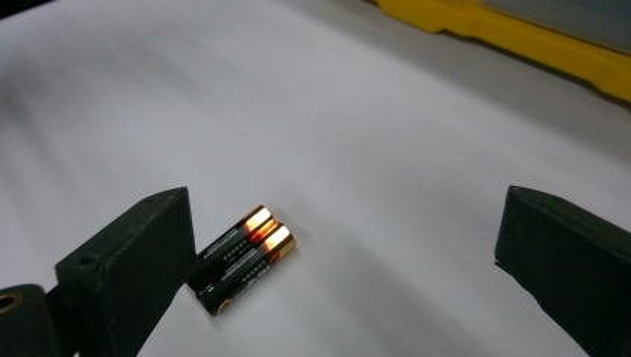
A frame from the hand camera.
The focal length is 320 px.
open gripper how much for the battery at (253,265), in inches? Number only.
0.5

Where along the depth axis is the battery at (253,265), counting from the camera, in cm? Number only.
14.8

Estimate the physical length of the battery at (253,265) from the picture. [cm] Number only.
5.0

